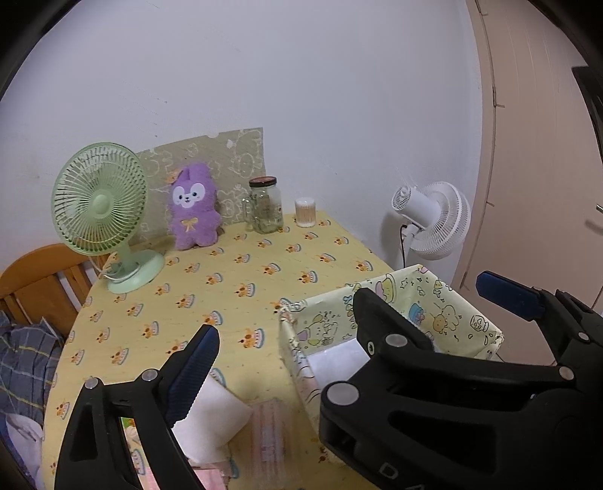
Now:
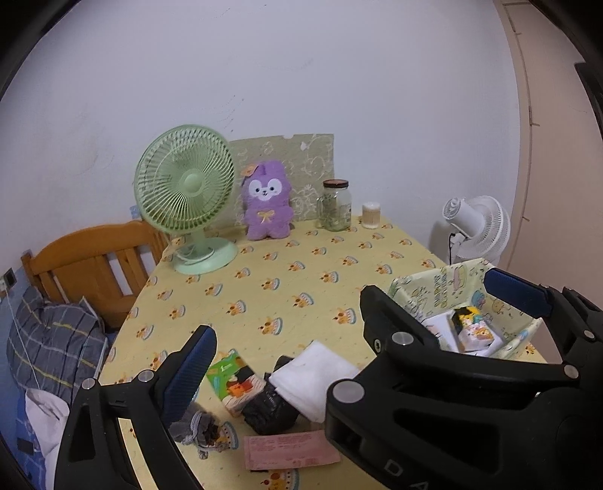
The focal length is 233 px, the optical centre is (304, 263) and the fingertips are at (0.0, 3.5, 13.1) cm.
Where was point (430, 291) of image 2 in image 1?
[340, 314]
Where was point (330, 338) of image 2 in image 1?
[232, 365]
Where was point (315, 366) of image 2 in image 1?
[195, 405]
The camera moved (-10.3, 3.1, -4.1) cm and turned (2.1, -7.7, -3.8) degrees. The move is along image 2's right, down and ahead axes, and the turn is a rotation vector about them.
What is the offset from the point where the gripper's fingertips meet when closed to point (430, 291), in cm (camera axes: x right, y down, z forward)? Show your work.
Match in image 1: (340, 314)
Lens distortion: too large to triangulate
Depth ≈ 28.4 cm
Right of the camera ≈ 17.4 cm
Down from the camera ≈ 3.8 cm
Offset = (right, down, depth) − fingertips = (17.4, 3.8, 28.4) − (0.0, 3.5, 13.1) = (17.4, 0.3, 15.3) cm
Is that point where the fingertips would close? no
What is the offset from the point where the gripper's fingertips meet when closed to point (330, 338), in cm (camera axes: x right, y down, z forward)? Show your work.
Match in image 1: (232, 365)
Lens distortion: too large to triangulate
Depth ≈ 32.1 cm
Right of the camera ≈ 3.8 cm
Down from the camera ≈ 10.8 cm
Offset = (right, down, depth) − fingertips = (3.8, 10.8, 32.1) − (0.0, 3.5, 13.1) = (3.8, 7.3, 19.0) cm
Is that point where the fingertips would close? no
